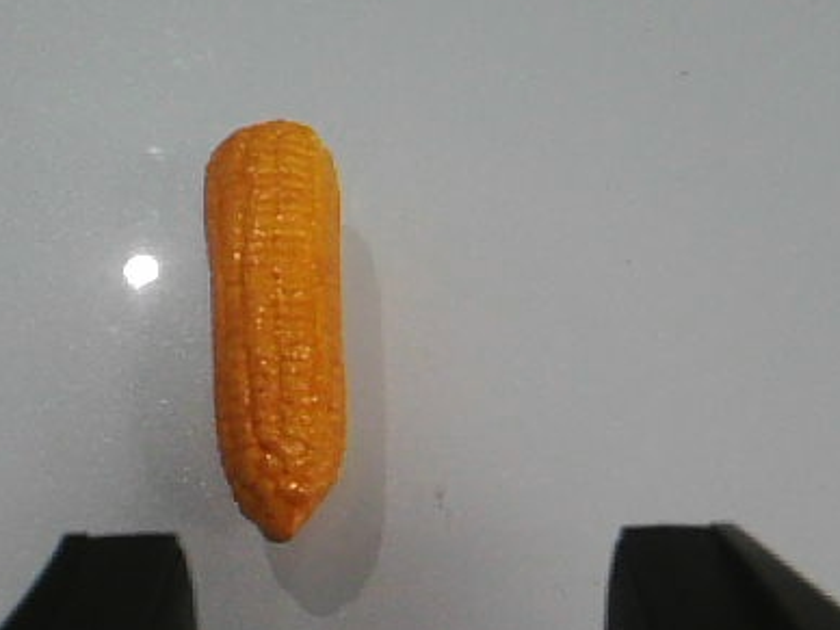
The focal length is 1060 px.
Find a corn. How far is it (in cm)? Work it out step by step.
Location: (273, 206)
Edge pixels: (269, 122), (283, 539)
Span in pixels = √((283 - 269)² + (539 - 122)²) = 417 px
True span ≈ 13.3 cm
Depth = focal length · true span / span in pixels = 1060 · 13.3 / 417 = 33.8 cm
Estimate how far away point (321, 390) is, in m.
0.304
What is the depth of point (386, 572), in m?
0.319
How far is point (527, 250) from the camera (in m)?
0.367
